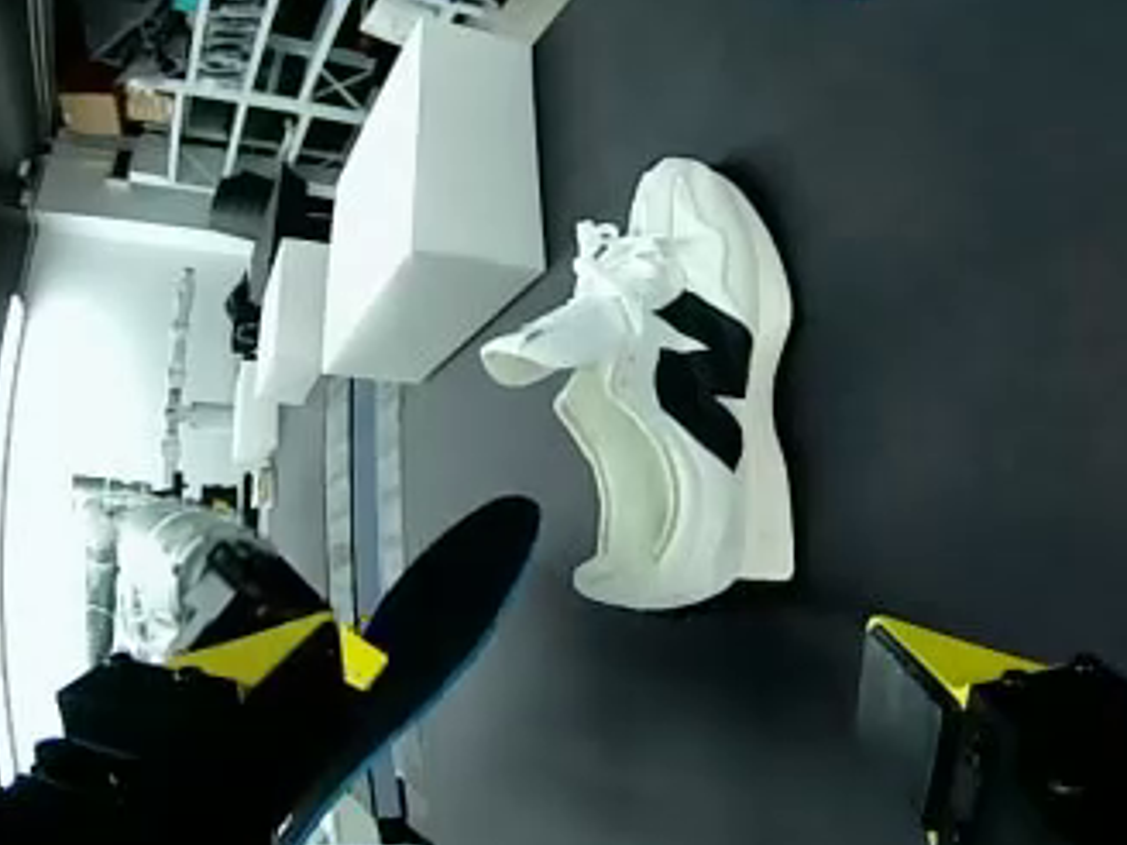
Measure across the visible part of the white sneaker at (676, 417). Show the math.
Real size ≈ 24.0 cm
Edges: (596, 223), (743, 579)
Apparent size = √((743 − 596)² + (579 − 223)²) = 385 px
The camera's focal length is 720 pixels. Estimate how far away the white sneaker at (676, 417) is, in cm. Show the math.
Depth = focal length × real size / apparent size = 720 × 24.0 / 385 = 44.9 cm
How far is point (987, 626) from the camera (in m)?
0.294
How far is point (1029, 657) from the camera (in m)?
0.272
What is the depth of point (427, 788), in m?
0.890
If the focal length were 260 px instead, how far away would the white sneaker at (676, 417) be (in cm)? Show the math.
Depth = focal length × real size / apparent size = 260 × 24.0 / 385 = 16.2 cm
